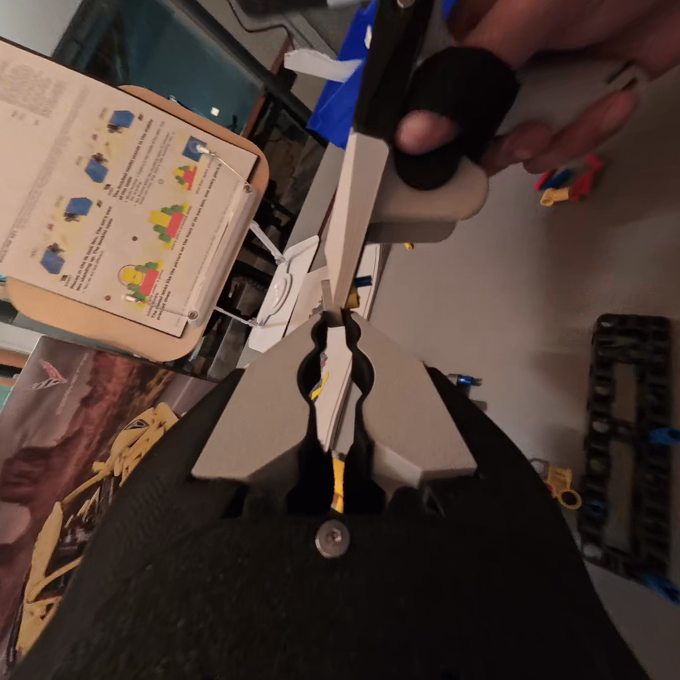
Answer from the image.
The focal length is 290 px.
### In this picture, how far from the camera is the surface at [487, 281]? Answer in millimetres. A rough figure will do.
It's 205 mm away.

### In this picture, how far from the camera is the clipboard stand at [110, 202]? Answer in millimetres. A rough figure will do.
It's 379 mm away.

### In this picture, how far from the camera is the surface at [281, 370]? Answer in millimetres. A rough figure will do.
It's 93 mm away.

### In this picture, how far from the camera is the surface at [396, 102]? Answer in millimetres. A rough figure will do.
It's 100 mm away.

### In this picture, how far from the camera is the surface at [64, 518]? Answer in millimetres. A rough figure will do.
It's 320 mm away.

